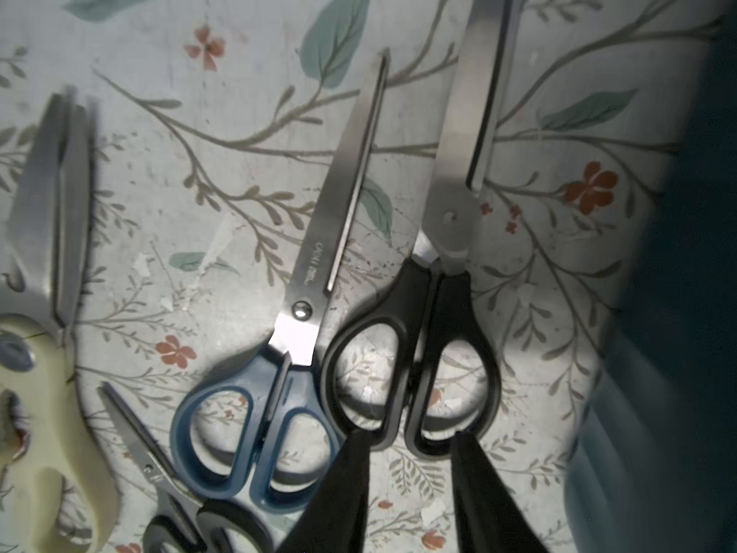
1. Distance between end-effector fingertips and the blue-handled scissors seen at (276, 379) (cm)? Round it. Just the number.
6
